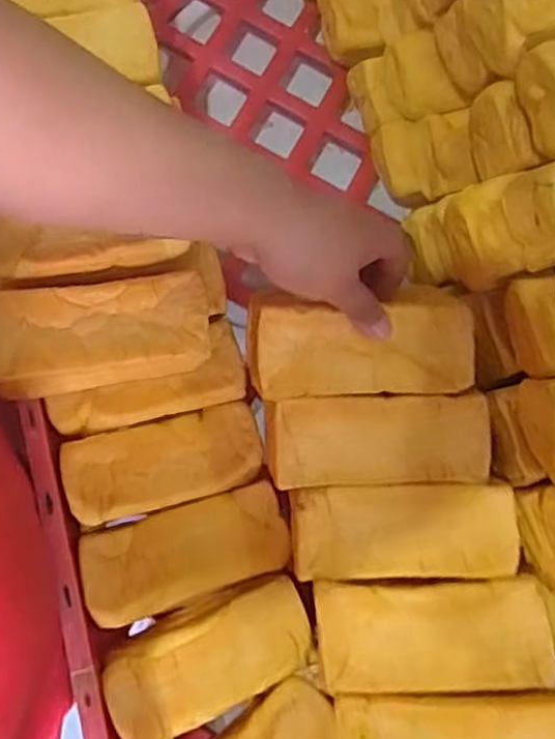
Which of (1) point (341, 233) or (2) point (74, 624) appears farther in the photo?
(2) point (74, 624)

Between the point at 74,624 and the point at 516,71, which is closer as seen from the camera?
the point at 516,71

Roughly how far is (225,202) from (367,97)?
0.257m

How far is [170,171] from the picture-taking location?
1.110ft

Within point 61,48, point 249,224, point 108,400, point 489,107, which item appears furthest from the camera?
point 108,400

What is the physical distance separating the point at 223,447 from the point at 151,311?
11.2cm

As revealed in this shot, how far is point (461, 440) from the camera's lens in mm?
463

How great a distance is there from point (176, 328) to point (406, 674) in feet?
0.795

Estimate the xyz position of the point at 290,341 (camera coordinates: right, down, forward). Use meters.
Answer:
(0.007, -0.019, 0.445)

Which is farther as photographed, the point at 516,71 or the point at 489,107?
the point at 489,107

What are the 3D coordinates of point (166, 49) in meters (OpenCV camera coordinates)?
(-0.099, -0.284, 0.581)

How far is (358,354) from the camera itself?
45.2cm

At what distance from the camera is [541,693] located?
1.474 ft

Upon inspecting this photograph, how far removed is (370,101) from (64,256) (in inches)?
11.18

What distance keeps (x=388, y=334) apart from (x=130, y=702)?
0.914 ft

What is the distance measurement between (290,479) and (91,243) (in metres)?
0.193

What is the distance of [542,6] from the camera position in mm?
374

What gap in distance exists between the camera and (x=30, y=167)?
12.23 inches

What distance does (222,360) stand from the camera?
0.502 meters

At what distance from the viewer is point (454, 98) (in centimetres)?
49.9

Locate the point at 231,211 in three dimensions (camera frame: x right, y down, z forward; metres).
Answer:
(-0.025, -0.085, 0.367)

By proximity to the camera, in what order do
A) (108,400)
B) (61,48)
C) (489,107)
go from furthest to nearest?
(108,400), (489,107), (61,48)

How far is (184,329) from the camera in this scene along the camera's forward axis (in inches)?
17.65
